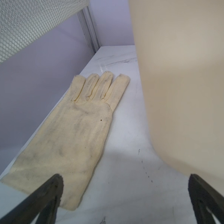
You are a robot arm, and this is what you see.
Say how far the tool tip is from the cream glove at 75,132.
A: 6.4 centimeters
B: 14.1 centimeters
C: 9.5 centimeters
B

